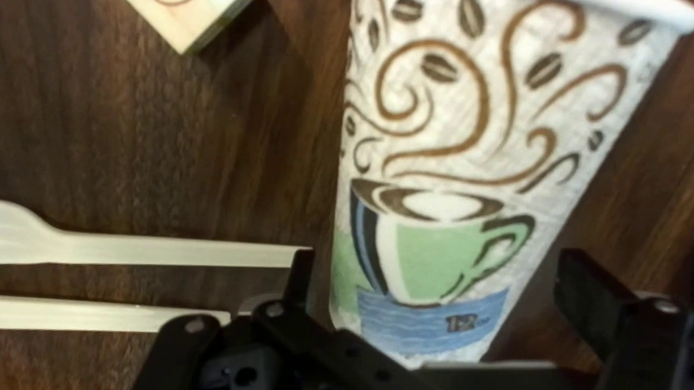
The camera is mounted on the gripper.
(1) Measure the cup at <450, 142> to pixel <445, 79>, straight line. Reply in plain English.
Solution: approx 0.014 m
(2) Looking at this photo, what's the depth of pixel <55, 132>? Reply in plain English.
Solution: Maybe 0.155 m.
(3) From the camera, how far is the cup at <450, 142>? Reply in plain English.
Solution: Approximately 0.096 m.
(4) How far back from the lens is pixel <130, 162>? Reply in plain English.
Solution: It's 0.162 m away.
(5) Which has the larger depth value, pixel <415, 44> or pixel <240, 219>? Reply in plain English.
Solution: Pixel <240, 219>.
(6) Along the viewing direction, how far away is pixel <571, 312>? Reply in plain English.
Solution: Roughly 0.148 m from the viewpoint.
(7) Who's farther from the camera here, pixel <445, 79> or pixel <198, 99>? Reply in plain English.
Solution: I'd go with pixel <198, 99>.
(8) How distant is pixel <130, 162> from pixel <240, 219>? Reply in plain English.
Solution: roughly 0.043 m
